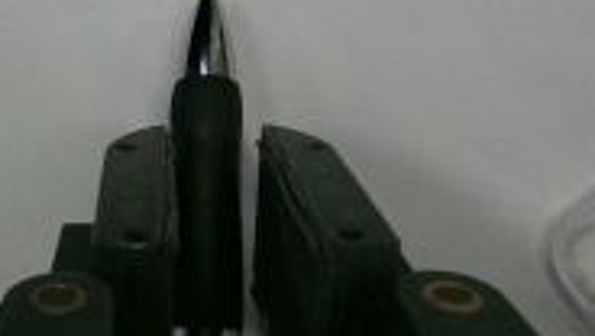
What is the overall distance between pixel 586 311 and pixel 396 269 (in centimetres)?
5.5

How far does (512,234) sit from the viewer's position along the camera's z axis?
0.118 m

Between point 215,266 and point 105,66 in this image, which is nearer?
point 215,266

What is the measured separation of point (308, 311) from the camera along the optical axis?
7.6 centimetres

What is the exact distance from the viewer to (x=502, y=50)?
126mm

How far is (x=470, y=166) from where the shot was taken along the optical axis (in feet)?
0.395

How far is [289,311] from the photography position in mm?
81

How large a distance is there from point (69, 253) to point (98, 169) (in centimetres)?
3.7

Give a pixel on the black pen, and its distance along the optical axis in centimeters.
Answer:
(208, 189), 9.0 centimeters

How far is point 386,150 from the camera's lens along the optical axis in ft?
0.393

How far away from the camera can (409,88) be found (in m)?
0.123

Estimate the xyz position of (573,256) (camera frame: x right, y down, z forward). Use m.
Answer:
(0.041, 0.013, 0.118)

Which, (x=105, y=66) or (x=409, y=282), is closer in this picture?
(x=409, y=282)

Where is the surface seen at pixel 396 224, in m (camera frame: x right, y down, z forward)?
(0.015, 0.009, 0.117)

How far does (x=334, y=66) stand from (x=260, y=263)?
4.5 centimetres

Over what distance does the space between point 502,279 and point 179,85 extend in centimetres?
5.8

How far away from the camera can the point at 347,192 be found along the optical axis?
0.266ft
